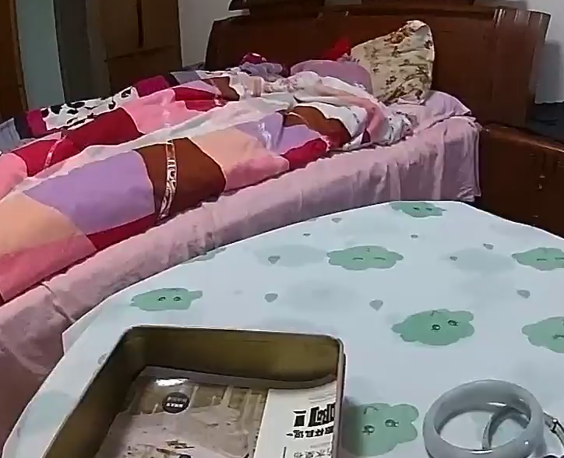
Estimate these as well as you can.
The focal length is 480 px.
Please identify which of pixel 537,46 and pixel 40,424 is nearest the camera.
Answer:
Weighing pixel 537,46 against pixel 40,424 for camera distance, the nearer is pixel 40,424.
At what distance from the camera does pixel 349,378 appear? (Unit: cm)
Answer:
Along the camera's viewing axis, pixel 349,378 is 31.6 centimetres out.
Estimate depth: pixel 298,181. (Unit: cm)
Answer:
Pixel 298,181 appears at a camera distance of 119.7 centimetres.
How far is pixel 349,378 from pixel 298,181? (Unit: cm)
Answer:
Taking depth into account, pixel 349,378 and pixel 298,181 are 90.9 centimetres apart.
